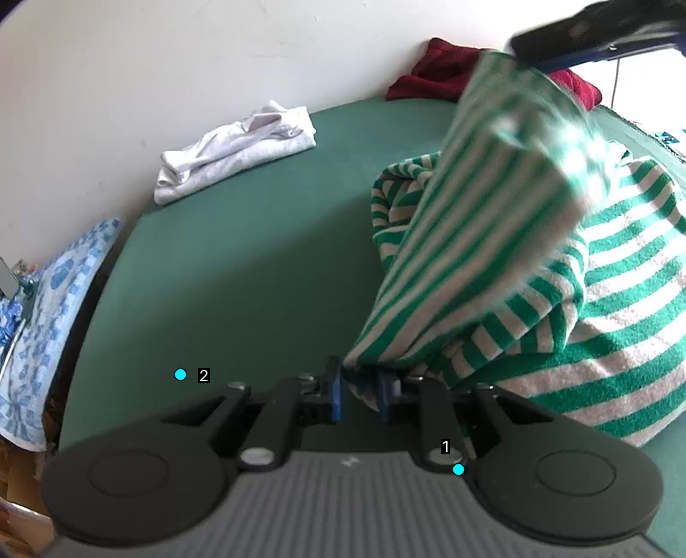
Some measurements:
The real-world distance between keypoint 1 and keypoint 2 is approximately 19.1cm.
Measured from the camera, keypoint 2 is 18.6cm away.
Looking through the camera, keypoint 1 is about 5.5cm away.
